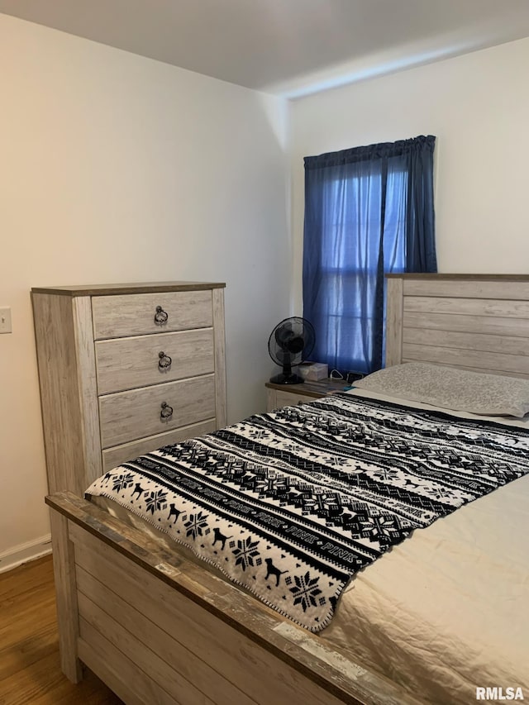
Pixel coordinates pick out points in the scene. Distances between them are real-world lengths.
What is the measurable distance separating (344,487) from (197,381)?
1.38 meters

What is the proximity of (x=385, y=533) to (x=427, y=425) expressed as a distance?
3.29ft

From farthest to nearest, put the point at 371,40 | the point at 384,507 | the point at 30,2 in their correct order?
the point at 371,40
the point at 30,2
the point at 384,507

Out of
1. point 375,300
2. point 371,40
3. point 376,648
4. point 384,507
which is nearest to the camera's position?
point 376,648

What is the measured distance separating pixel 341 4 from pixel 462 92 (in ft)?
3.37

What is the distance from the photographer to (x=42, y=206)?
2.63 m

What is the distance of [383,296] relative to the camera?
11.3 feet

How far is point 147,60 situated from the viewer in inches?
117

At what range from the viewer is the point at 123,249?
298 cm

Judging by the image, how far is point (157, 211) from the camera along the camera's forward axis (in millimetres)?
3129

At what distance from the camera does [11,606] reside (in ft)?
7.61

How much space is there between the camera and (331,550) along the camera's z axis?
1.30 m

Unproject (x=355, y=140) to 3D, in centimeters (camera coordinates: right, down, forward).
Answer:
(59, -138, 355)

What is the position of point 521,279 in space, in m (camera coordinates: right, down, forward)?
(1.30, -0.37, 2.76)

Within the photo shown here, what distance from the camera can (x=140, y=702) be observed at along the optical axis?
1528mm

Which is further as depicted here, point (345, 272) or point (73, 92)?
point (345, 272)

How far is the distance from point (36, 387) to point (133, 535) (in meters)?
1.37

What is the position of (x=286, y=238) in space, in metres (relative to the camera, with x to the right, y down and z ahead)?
(0.16, -0.83, 3.97)

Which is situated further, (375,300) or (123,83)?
(375,300)

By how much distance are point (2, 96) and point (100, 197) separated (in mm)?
615

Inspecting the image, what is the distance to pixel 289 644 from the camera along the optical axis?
1088 millimetres

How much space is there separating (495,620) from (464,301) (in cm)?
218
